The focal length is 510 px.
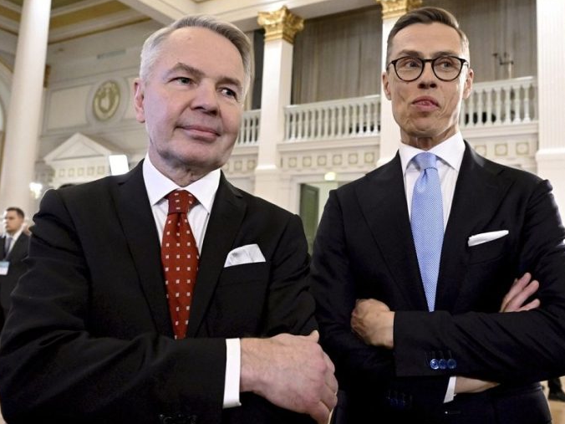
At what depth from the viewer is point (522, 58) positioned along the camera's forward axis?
9.82 metres

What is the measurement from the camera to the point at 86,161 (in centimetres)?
1224

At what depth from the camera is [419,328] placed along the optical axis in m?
1.15

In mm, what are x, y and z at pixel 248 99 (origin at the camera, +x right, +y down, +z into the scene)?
(-738, -2490, 11360)

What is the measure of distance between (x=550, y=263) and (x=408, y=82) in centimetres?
59

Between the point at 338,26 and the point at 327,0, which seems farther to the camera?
the point at 338,26

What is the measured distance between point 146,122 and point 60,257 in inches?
13.9

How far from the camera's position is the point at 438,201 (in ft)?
4.38

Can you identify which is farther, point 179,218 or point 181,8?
point 181,8

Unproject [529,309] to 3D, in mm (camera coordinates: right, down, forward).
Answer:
(577, 229, 1167)

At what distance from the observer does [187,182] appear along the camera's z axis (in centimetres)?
120

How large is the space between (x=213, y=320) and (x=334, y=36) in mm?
11629

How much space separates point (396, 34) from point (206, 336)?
0.97 meters

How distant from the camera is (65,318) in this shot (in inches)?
37.9

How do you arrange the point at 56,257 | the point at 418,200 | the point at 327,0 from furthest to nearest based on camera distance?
the point at 327,0
the point at 418,200
the point at 56,257

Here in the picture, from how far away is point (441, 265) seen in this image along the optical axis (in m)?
1.26

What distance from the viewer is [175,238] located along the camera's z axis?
1.12 meters

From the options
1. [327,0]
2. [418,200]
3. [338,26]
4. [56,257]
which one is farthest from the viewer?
[338,26]

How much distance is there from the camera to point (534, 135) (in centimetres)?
784

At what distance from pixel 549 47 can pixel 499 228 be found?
7957 mm

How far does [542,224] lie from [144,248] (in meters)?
0.95

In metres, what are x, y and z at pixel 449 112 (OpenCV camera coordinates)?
(0.45, -0.27, 1.36)

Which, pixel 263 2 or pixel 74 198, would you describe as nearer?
pixel 74 198
